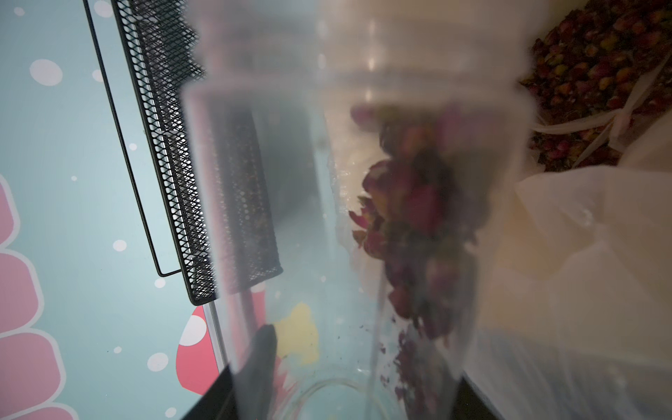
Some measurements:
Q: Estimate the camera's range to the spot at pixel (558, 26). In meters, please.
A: 0.235 m.
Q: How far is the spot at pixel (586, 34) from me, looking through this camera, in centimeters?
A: 21.6 cm.
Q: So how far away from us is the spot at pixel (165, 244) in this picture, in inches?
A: 14.5 in.
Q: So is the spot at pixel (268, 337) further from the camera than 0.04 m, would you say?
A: Yep.
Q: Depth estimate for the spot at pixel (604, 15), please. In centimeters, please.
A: 20.5 cm.
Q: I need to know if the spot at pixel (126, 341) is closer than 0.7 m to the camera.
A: Yep.
